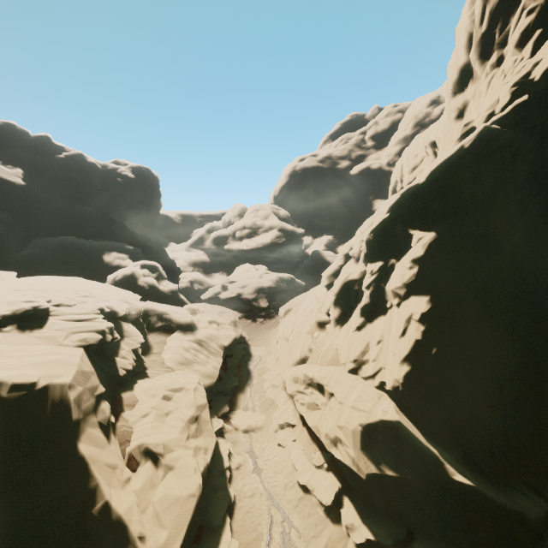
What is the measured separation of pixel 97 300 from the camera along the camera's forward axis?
21.0 metres

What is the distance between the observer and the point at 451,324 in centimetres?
1311

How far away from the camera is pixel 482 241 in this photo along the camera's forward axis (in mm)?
13008

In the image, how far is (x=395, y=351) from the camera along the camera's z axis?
14883 mm

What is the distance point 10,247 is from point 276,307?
38302 mm

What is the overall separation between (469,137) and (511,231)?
17.4 feet

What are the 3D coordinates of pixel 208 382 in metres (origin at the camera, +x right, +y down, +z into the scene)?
(-5.50, 9.09, 23.00)

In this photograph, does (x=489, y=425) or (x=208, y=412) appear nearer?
(x=489, y=425)

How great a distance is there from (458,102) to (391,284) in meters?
19.9

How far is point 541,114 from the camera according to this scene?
15047mm

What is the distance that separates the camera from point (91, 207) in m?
50.3

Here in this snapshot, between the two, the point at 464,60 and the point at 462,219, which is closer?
the point at 462,219

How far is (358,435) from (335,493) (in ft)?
12.4

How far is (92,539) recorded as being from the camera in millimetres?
9898

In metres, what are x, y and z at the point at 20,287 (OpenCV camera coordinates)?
(-18.34, 0.96, 19.80)

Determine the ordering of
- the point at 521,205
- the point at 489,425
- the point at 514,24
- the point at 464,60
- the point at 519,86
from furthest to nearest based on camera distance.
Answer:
the point at 464,60
the point at 514,24
the point at 519,86
the point at 521,205
the point at 489,425

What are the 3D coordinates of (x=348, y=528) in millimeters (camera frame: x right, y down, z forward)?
(3613, 12427, 13367)

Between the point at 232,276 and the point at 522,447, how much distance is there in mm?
48073

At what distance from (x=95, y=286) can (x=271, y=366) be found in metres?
18.9

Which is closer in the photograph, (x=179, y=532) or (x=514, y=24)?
(x=179, y=532)

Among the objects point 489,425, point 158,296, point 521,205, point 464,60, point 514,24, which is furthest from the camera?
point 158,296

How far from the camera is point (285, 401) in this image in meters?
22.8

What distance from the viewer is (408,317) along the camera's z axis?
14.6 metres
